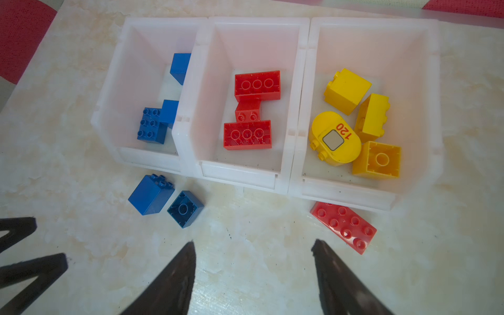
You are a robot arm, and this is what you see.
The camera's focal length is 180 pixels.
**Question:** If you had to nudge the blue lego @ [186, 207] out of the gripper's reach, which direction, right or left, in the camera frame would you nudge it?
**Answer:** Left.

**Question:** Treating the picture as a map oriented with north at the top, which is further south: the red oblong lego @ [258, 85] or the blue lego @ [186, 207]?
**Answer:** The blue lego.

